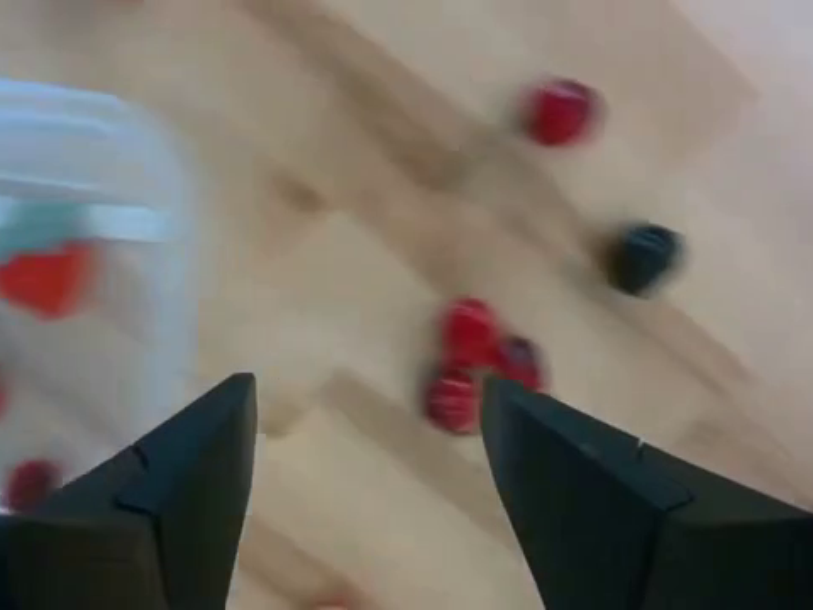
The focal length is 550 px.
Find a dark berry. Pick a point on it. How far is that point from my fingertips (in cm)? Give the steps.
Where the fingertips would meet: pixel (386, 400), depth ≈ 10.9 cm
Dark berry: pixel (642, 255), depth ≈ 21.0 cm
Forward = object depth - fingertip depth = 21.0 - 10.9 = 10.1 cm
Right of the fingertips ≈ 10.9 cm
Down from the fingertips ≈ -3.8 cm
Straight-line distance = √(forward² + right² + down²) = √(10.1² + 10.9² + (-3.8)²) = 15.3 cm
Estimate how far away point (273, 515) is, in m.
0.235
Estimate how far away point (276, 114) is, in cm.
20.8
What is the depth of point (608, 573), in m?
0.068
